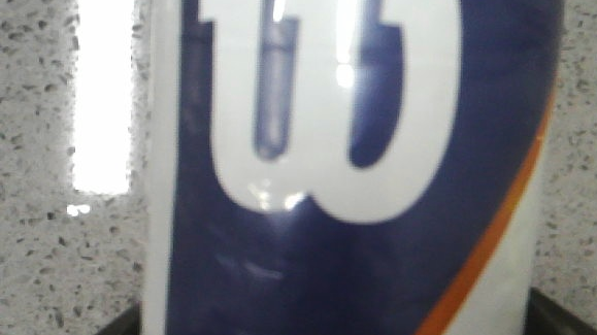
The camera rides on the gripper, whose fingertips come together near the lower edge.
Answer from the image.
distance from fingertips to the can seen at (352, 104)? 6.6 cm
